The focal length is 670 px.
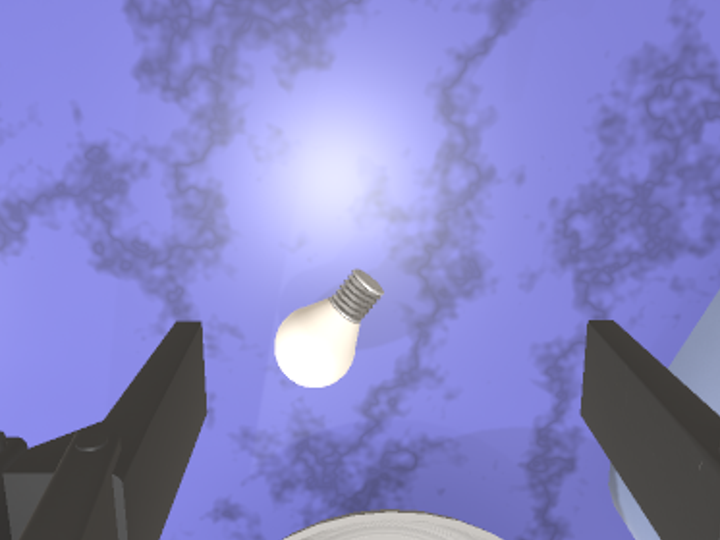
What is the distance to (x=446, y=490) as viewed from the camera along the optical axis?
28.4cm

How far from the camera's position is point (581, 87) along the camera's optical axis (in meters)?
0.23

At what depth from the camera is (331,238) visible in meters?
0.25

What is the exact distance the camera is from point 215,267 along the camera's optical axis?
9.72 inches

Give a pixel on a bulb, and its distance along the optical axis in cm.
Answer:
[325, 332], 23.1 cm

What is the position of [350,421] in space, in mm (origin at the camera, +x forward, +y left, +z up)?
(271, 4, -59)

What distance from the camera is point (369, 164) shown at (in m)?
0.24

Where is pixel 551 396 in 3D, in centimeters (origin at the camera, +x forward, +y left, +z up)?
(27.2, -7.4, -4.8)

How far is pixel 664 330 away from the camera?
26.6 cm

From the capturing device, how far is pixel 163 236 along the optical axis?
9.52 inches

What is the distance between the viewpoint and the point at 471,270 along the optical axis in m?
0.25
